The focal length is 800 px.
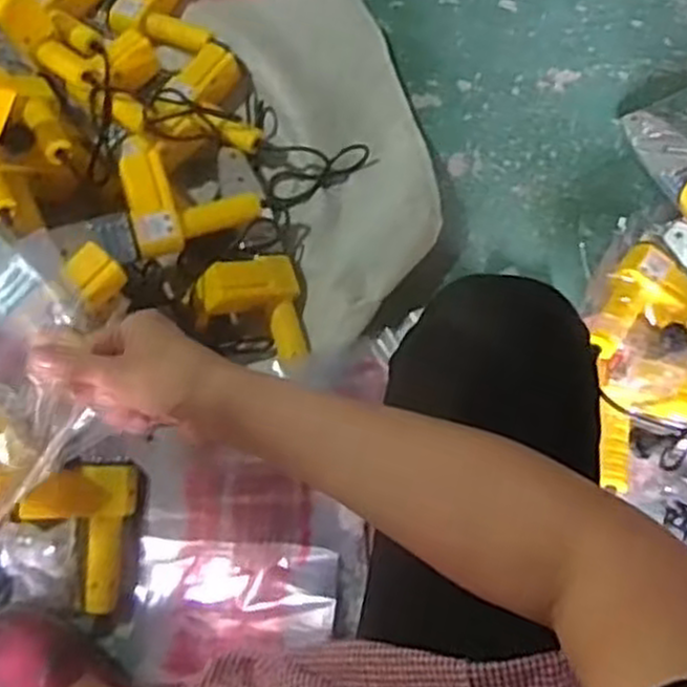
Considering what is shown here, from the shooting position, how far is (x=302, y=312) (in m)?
0.946

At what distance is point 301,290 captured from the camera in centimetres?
95.1

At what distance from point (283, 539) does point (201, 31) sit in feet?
2.239

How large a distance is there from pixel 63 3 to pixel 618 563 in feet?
3.236

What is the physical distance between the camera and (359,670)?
1.753ft

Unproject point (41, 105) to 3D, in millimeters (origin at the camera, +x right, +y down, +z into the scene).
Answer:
(-378, -298, 956)

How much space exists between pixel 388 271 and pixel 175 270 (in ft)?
0.815

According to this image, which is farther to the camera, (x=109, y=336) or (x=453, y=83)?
(x=453, y=83)

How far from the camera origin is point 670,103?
1036 mm

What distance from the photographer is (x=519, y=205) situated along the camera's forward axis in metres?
1.017

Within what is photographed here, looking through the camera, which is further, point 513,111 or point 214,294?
point 513,111

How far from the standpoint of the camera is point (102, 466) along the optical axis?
2.819 feet

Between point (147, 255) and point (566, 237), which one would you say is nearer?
point (147, 255)

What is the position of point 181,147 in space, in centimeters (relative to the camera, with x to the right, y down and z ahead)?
(-20.6, -25.1, 98.4)

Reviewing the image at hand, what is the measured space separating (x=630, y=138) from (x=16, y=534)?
86.4 centimetres

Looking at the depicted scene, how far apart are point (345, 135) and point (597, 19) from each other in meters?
0.403

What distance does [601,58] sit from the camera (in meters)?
1.074

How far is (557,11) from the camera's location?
109.4cm

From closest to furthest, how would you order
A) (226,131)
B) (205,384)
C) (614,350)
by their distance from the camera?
(205,384) < (614,350) < (226,131)

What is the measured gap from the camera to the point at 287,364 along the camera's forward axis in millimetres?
918

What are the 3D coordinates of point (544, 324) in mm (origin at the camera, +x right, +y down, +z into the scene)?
(124, -14, 499)

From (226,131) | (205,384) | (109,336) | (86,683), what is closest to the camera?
(205,384)

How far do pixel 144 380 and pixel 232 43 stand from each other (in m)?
0.747
